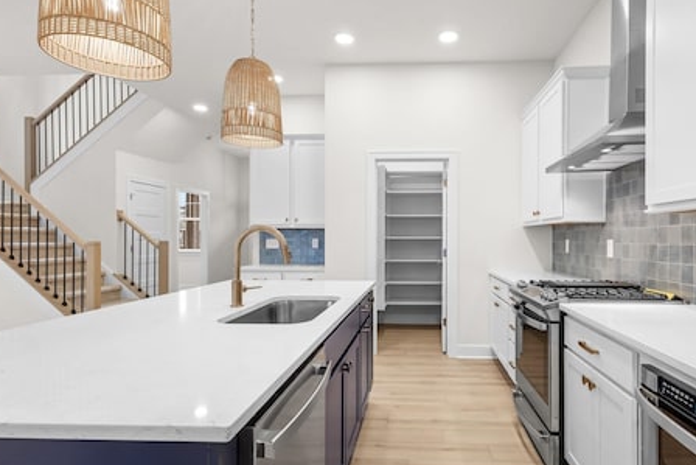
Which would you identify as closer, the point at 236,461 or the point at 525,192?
the point at 236,461

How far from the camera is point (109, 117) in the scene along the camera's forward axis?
21.9 feet

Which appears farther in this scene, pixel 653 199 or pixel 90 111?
pixel 90 111

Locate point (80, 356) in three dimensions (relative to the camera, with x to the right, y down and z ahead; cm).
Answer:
(-71, 33, 127)

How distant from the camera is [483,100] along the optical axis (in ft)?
14.4

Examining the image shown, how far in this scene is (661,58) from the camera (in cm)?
166

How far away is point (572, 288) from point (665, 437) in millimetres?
1405

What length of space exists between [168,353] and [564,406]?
1842 mm

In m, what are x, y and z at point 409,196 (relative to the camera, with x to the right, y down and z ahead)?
(0.91, -0.51, 6.27)

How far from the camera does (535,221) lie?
375 centimetres

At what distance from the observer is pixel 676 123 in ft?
5.11

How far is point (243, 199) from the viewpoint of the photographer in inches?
387

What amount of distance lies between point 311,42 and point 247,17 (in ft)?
2.02

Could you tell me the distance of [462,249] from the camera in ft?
14.5

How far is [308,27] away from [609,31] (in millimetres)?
2403

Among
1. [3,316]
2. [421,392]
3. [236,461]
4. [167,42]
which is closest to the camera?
[236,461]

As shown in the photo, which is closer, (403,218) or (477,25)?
(477,25)

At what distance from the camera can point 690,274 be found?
196cm

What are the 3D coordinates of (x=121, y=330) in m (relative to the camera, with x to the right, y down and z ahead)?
(-0.76, 0.34, 1.61)

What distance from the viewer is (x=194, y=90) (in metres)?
5.90

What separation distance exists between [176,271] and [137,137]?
233 cm

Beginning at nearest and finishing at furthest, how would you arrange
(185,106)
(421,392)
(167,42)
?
(167,42) → (421,392) → (185,106)

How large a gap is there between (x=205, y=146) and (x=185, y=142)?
70cm
